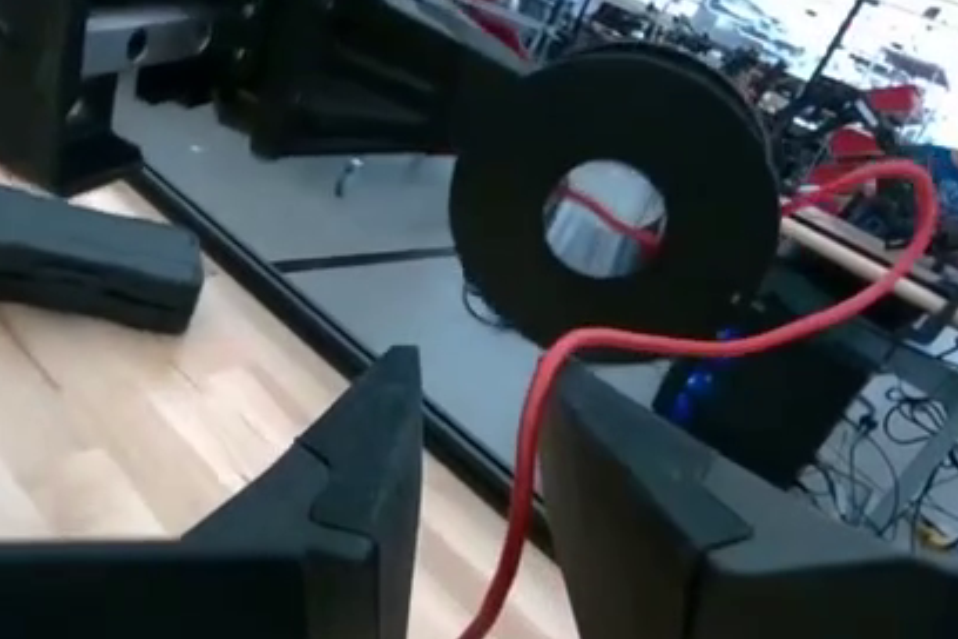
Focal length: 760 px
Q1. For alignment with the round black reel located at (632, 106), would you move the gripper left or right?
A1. Right.

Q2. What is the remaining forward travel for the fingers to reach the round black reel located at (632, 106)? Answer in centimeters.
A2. 5.2cm.

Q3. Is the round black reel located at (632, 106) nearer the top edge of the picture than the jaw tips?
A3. Yes.

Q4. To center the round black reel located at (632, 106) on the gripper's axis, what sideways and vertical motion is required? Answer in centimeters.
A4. 3.2cm right / 3.1cm up.

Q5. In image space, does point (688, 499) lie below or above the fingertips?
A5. Below.

